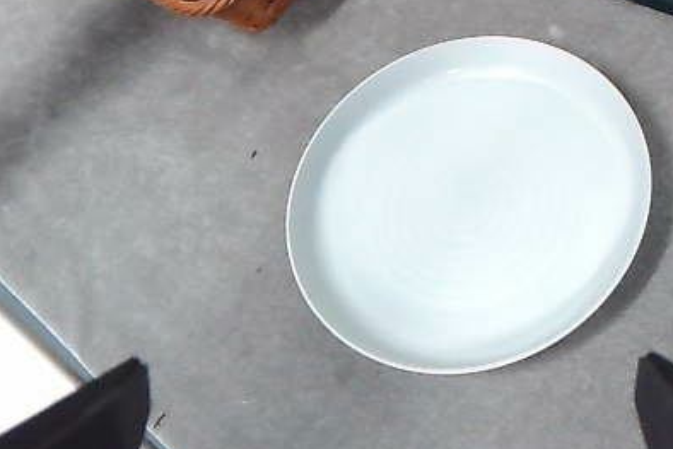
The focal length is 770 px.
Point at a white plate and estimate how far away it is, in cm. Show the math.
Position in the image: (472, 190)
Opposite edges: (289, 205), (648, 205)
Size in the image = 648 - 289 = 359 px
True size: about 18.3 cm
Depth = focal length * true size / size in the image = 770 * 18.3 / 359 = 39.3 cm
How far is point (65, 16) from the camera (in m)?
0.58
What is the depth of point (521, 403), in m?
0.34
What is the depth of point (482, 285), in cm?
36.9
